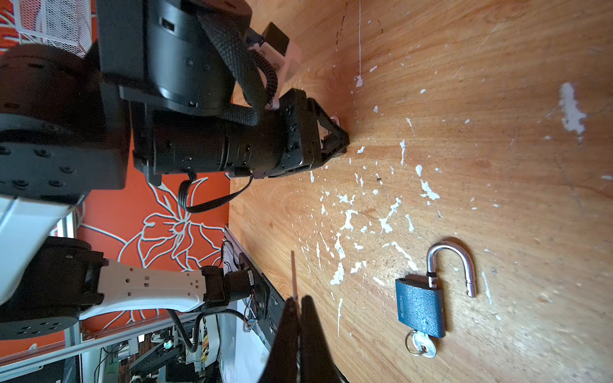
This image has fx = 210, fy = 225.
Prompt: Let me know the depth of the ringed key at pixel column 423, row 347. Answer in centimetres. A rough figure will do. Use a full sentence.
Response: The estimated depth of the ringed key at pixel column 423, row 347 from the camera is 18 centimetres.

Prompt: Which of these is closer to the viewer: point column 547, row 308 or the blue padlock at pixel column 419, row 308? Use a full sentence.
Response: Between point column 547, row 308 and the blue padlock at pixel column 419, row 308, the one closer to the camera is point column 547, row 308.

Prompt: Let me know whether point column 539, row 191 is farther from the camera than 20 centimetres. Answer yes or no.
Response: no

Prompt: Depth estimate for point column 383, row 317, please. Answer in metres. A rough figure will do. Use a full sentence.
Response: Along the camera's viewing axis, point column 383, row 317 is 0.23 metres out.

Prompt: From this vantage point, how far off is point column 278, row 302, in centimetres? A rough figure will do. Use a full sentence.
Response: The camera sees point column 278, row 302 at a depth of 44 centimetres.

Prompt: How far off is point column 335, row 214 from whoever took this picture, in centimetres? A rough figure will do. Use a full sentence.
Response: The camera sees point column 335, row 214 at a depth of 29 centimetres.

